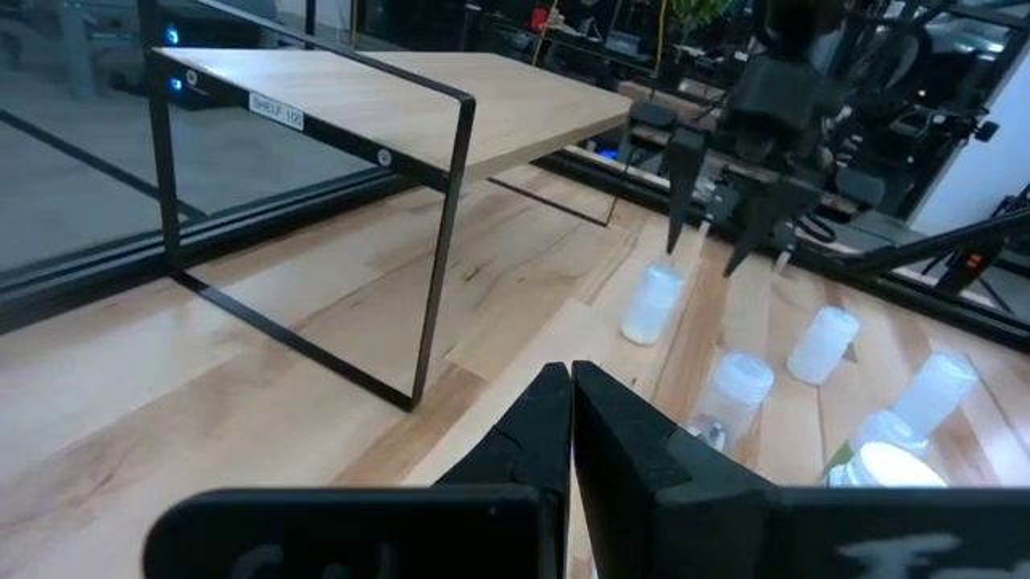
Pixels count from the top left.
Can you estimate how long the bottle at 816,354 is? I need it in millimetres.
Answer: 69 millimetres
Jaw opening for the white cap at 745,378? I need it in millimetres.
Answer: 32 millimetres
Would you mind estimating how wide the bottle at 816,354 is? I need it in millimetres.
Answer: 35 millimetres
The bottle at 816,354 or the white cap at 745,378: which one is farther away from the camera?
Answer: the bottle
